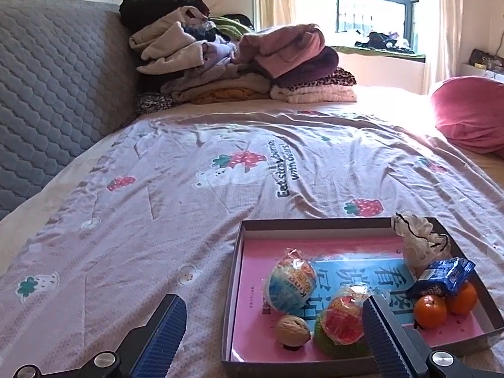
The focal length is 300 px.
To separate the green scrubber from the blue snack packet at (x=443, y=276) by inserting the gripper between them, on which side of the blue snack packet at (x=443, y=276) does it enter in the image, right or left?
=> Left.
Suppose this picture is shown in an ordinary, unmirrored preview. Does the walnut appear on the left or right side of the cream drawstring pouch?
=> Left.
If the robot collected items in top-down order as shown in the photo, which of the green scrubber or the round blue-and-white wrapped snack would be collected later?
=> The green scrubber.
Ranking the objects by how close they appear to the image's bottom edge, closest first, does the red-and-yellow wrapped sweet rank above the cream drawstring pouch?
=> Yes.
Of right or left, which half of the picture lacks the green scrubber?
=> Left.
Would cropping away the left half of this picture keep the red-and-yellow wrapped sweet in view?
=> Yes.
